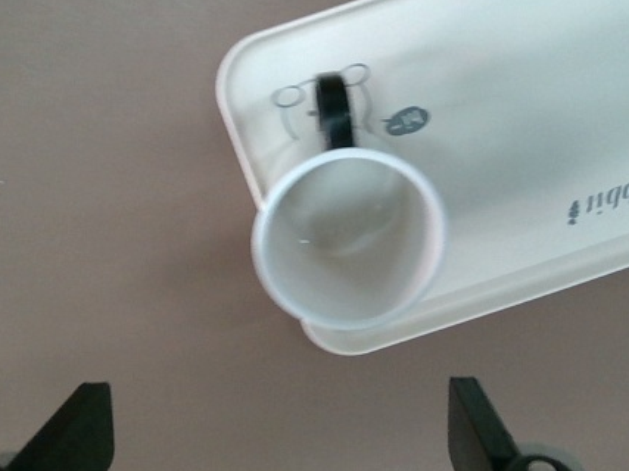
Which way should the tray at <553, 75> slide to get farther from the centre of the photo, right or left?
Right
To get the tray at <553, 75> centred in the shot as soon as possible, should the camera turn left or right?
Right
